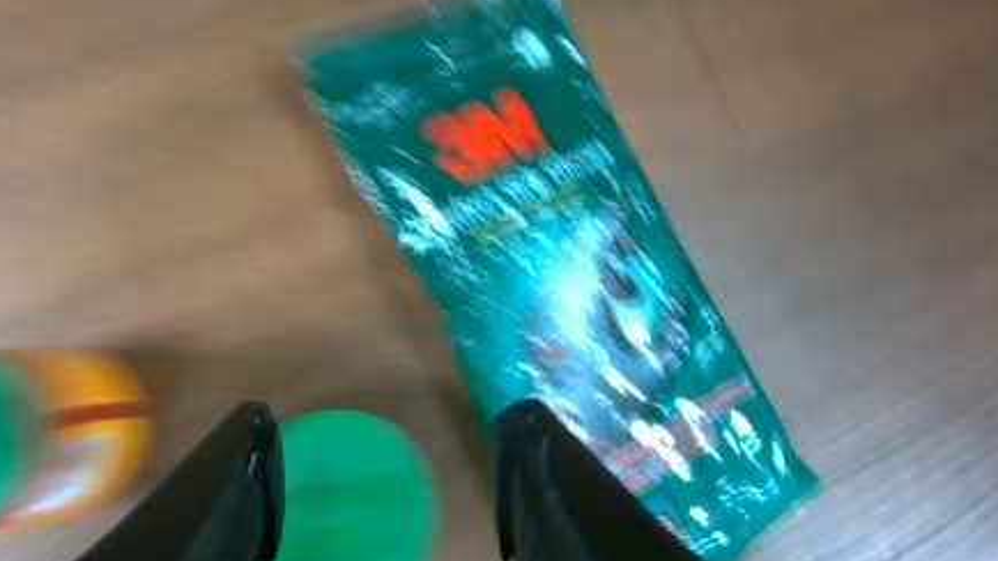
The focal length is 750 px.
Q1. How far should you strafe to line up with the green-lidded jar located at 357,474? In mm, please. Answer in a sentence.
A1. Lining my fingers up with the green-lidded jar located at 357,474 takes a sideways move of 12 mm to the left.

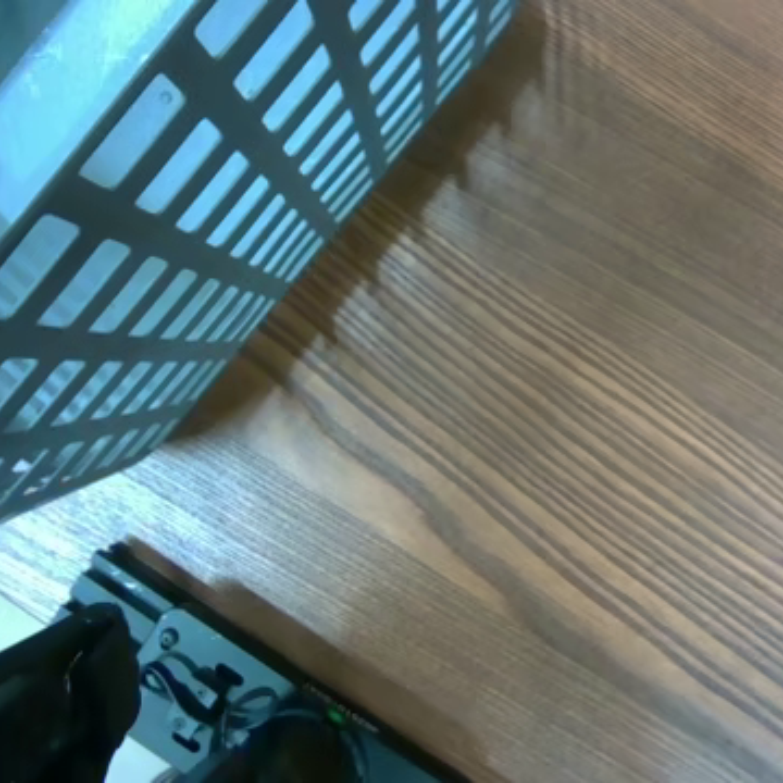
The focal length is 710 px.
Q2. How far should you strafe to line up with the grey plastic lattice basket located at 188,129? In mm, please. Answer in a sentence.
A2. Lining my fingers up with the grey plastic lattice basket located at 188,129 takes a sideways move of 65 mm to the left.

